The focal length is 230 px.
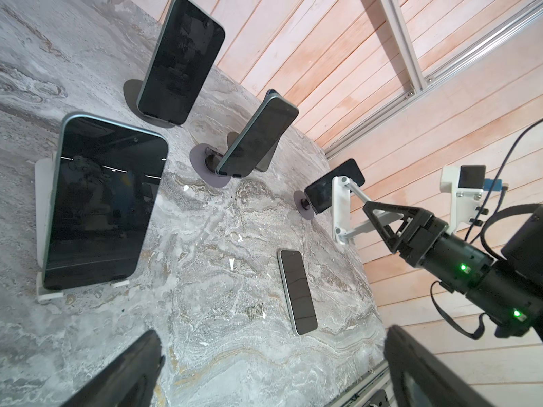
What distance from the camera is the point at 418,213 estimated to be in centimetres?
29.1

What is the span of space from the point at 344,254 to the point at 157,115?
1.876 feet

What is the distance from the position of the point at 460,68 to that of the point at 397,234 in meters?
0.740

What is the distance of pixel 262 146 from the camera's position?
37.1 cm

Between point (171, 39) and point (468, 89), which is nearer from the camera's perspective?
point (171, 39)

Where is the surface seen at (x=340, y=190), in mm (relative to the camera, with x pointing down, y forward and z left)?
(-21, 410, -124)

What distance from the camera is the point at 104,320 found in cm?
22.0

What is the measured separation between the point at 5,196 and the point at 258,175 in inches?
14.99

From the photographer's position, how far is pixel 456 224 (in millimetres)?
303

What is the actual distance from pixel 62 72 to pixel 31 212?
7.41 inches

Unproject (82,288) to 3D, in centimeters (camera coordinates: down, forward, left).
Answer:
(7.6, 21.9, 18.2)

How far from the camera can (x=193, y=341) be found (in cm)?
27.0

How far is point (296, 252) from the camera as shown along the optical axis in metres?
0.482

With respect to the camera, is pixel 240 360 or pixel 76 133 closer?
pixel 76 133

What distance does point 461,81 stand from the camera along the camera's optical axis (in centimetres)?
72.9

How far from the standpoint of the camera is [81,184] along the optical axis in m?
0.172

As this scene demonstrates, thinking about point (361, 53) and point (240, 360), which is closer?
point (240, 360)
